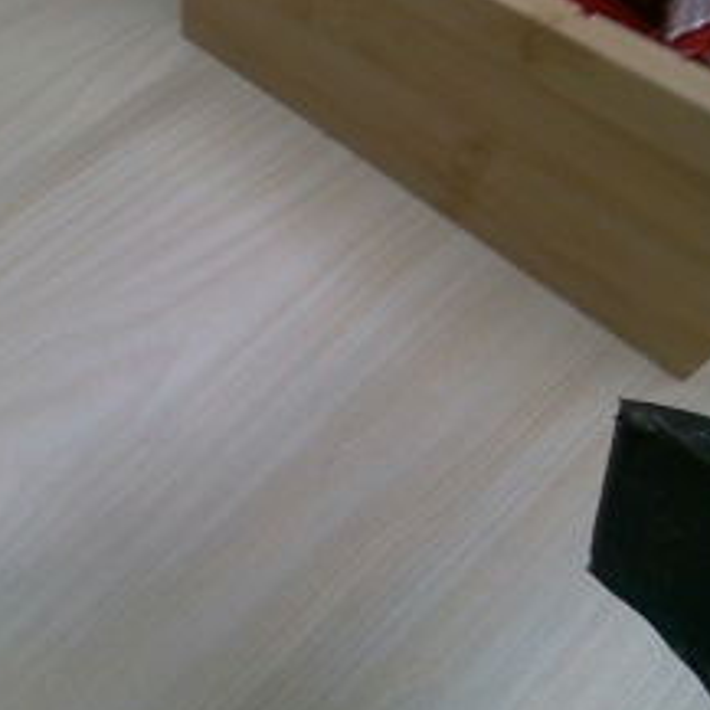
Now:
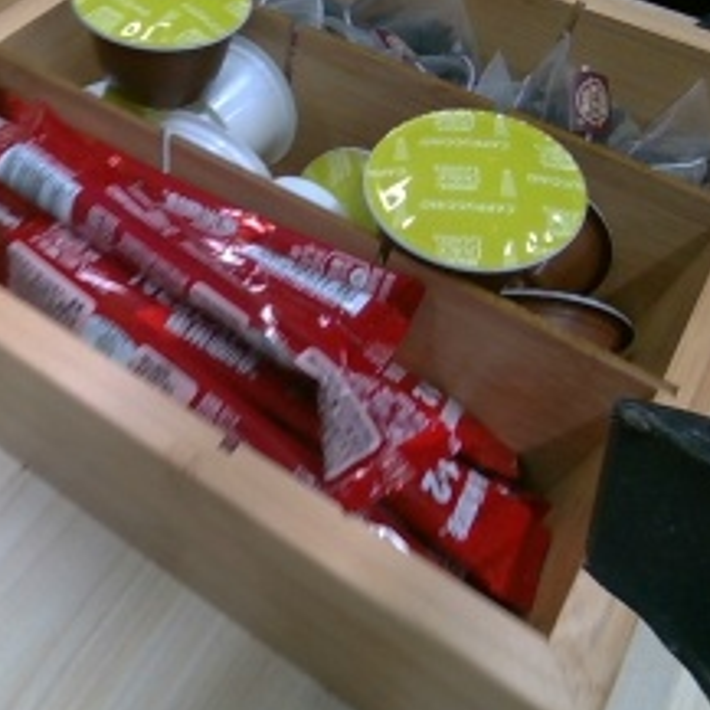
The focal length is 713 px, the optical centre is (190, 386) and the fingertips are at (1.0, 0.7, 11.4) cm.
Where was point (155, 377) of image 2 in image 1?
out of view
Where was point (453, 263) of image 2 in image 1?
out of view
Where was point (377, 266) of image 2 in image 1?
out of view
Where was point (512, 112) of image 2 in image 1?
out of view
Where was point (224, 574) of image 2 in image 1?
[525, 178]
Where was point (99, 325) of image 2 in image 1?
out of view
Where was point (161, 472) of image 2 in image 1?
[516, 39]
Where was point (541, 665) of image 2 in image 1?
out of view
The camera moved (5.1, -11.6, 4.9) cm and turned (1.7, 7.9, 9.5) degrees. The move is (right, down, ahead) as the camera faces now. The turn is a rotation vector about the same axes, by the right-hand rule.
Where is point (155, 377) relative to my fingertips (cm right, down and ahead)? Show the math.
Same point in image 1: out of view, so can't triangulate
Depth ≈ 15.9 cm
Right of the camera = (x - centre x) * depth / focal length = (155 - 190) * 15.9 / 713 = -0.8 cm
Down from the camera = (y - centre y) * depth / focal length = (377 - 386) * 15.9 / 713 = -0.2 cm
From the fingertips = (right, down, depth) - fingertips = (-0.8, -0.2, 15.9) - (1.0, 0.7, 11.4) = (-1.8, -0.9, 4.5) cm
Between the fingers? no
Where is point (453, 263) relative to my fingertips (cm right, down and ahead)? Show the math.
Same point in image 1: out of view, so can't triangulate
Depth ≈ 16.8 cm
Right of the camera = (x - centre x) * depth / focal length = (453 - 190) * 16.8 / 713 = 6.2 cm
Down from the camera = (y - centre y) * depth / focal length = (263 - 386) * 16.8 / 713 = -2.9 cm
From the fingertips = (right, down, depth) - fingertips = (6.2, -2.9, 16.8) - (1.0, 0.7, 11.4) = (5.2, -3.6, 5.4) cm
Between the fingers? no
